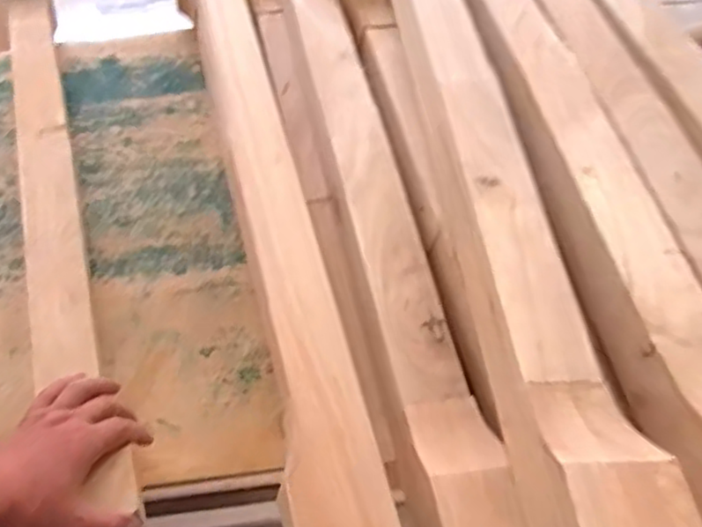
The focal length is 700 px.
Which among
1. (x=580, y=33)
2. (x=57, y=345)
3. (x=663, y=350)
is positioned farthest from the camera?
(x=580, y=33)

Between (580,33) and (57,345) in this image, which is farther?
(580,33)

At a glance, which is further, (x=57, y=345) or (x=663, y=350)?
(x=57, y=345)

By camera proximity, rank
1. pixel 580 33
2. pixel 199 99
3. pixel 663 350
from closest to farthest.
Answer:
pixel 663 350
pixel 580 33
pixel 199 99

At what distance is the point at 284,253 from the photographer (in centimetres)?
67.9

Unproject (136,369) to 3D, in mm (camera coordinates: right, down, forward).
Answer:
(-229, 113, 733)

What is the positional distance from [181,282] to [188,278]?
0.01 m

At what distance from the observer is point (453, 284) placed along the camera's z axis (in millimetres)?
691

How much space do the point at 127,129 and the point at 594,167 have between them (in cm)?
56.0

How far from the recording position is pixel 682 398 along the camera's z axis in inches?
21.79

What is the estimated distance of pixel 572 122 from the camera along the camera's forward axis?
0.70 metres

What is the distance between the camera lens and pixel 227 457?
70.9cm

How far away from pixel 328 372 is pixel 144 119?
1.521 ft

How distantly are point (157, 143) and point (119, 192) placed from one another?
0.09m

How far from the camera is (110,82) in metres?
0.92

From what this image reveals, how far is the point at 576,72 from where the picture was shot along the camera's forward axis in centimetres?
74.2

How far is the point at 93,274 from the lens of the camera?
2.544 ft

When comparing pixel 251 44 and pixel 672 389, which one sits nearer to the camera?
pixel 672 389

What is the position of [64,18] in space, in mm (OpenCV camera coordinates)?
(-859, -736, 1964)

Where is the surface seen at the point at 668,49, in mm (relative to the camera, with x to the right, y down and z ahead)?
(322, -223, 777)

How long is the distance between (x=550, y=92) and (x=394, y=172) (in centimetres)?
16.9

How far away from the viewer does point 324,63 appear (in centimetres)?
82.8

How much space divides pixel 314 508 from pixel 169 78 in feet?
2.04
